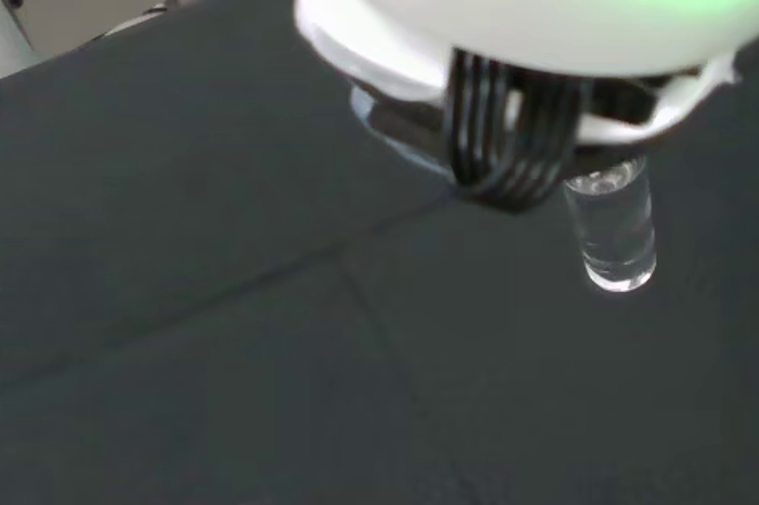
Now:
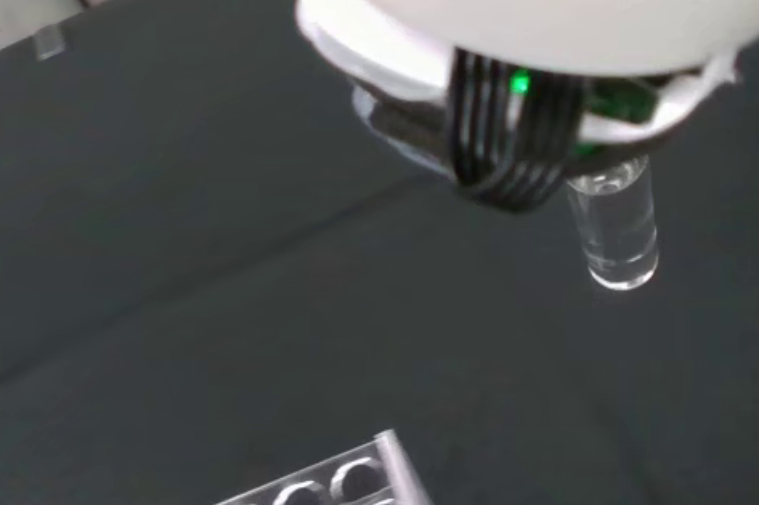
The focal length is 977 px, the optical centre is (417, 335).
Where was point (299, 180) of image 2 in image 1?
[204, 253]
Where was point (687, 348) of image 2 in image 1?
[559, 437]
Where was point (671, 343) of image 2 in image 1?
[544, 432]
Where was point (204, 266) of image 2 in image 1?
[101, 335]
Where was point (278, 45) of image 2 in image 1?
[198, 121]
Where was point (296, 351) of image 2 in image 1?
[182, 424]
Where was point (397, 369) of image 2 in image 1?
[279, 446]
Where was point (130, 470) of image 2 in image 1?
out of view
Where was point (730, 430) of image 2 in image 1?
out of view
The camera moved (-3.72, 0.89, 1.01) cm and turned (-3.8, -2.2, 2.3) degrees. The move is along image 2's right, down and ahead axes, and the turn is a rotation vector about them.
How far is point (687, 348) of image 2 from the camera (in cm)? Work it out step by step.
In image 1: (559, 437)
Lens distortion: small
Corrected for the turn = (559, 437) rotated by (3.8, 2.2, -2.3) degrees = (600, 366)
Parallax in x = 600 - 687 = -87 px
Pixels from centre = 600 - 417 = 183 px
Depth = (focal length × move right - pixels from centre × move ahead) / parallax = (977 × (-3.72) - 183 × 1.01) / (-87) = (-3634.44 - 184.83) / (-87) = -3819.27 / (-87) = 43.9 cm
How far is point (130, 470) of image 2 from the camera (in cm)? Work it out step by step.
In image 1: out of view, so can't triangulate
Depth by eye ≈ 48.0 cm
